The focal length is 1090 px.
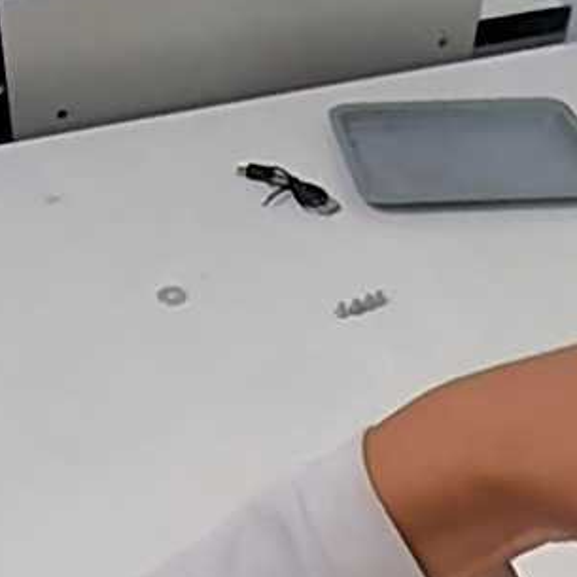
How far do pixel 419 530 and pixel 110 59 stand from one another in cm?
60.0

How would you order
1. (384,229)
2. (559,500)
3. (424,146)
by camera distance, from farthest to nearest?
(424,146) → (384,229) → (559,500)

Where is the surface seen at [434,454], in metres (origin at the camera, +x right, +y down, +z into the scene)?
(0.031, 0.036, 0.239)

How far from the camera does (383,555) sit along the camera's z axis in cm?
24.5

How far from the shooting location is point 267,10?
814 mm

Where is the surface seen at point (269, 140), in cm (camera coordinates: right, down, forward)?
(-1.3, -9.7, 72.0)

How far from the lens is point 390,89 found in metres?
0.782

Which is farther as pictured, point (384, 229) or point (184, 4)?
point (184, 4)

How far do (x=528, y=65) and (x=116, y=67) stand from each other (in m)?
0.312

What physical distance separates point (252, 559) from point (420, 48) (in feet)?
2.302

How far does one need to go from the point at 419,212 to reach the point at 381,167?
47mm

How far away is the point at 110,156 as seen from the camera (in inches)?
27.79

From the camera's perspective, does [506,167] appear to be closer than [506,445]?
No

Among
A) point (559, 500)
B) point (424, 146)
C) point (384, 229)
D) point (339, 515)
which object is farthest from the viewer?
point (424, 146)

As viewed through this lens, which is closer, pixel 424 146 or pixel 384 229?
pixel 384 229

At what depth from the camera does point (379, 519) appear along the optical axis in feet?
0.805

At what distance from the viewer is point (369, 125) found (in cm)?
74.7

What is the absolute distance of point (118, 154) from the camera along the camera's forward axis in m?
0.703

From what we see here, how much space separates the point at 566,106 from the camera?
768 millimetres

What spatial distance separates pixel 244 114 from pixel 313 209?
0.411ft

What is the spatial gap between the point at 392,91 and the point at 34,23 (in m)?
0.255

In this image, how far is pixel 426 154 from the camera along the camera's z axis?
0.732m

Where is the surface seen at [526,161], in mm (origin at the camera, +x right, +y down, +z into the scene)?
(156, -84, 733)
